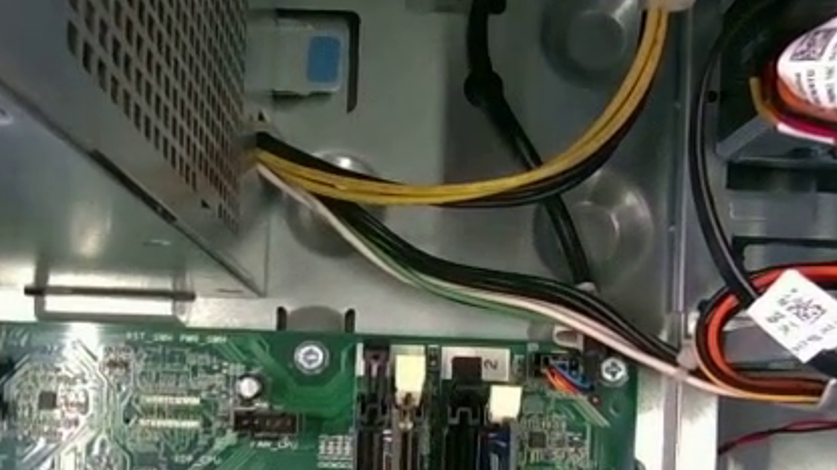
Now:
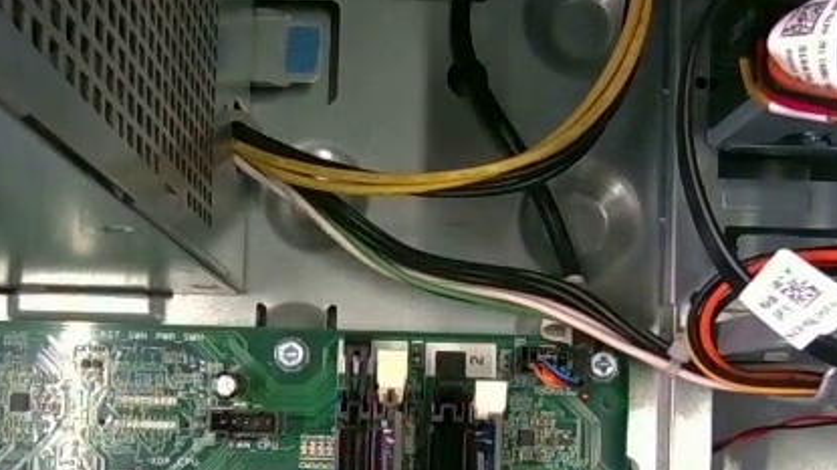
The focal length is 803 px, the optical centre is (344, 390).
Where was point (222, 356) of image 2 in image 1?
[245, 358]
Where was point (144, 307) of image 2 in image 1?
[167, 309]
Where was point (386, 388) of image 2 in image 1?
[404, 391]
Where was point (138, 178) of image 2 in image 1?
[177, 195]
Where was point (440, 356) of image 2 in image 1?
[457, 361]
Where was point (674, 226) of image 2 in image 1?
[683, 236]
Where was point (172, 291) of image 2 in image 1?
[195, 294]
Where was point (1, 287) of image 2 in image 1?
[28, 288]
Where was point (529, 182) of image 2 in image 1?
[545, 194]
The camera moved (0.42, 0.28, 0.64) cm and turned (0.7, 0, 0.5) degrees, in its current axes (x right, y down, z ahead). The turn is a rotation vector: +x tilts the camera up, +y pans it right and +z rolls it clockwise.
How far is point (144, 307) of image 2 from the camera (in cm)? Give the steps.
Same point in image 1: (167, 309)
Lens distortion: small
Corrected for the turn = (167, 309) rotated by (-0.7, 0, -0.5) degrees = (167, 320)
Shift in x = 167 - 144 = 23 px
Pixels from centre = 167 - 344 = -177 px
Depth = (focal length * move right - pixels from centre * move ahead) / shift = (803 * 0.42 - (-177) * 0.64) / 23 = (337.26 - (-113.28)) / 23 = 450.54 / 23 = 19.6 cm
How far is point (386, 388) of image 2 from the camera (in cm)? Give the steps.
Same point in image 1: (404, 391)
Lens distortion: small
Corrected for the turn = (404, 391) rotated by (-0.7, 0, -0.5) degrees = (404, 400)
Shift in x = 404 - 386 = 18 px
Pixels from centre = 404 - 344 = 60 px
Depth = (focal length * move right - pixels from centre * move ahead) / shift = (803 * 0.42 - 60 * 0.64) / 18 = (337.26 - 38.4) / 18 = 298.86 / 18 = 16.6 cm
